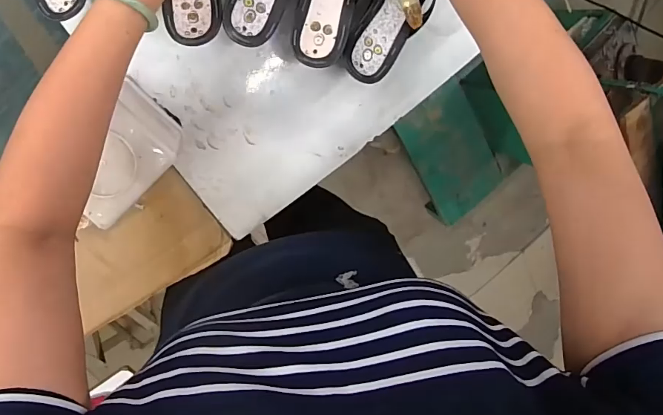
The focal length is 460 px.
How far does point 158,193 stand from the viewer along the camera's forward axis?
506mm

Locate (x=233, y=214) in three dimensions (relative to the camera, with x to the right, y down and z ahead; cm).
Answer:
(-11.8, 0.8, 54.0)

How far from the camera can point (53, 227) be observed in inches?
10.51

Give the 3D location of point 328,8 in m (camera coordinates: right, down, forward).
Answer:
(0.003, -0.204, 0.441)

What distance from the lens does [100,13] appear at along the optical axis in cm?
27.4

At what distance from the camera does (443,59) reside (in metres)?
0.550

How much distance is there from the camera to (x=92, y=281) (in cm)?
52.4

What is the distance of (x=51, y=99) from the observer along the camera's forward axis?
0.835 feet

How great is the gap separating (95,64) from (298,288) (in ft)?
0.862

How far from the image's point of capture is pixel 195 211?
0.532 meters

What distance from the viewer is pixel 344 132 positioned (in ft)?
1.801

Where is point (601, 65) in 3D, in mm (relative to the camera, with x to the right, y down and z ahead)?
(690, -307, 946)

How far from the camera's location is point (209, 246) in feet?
1.824
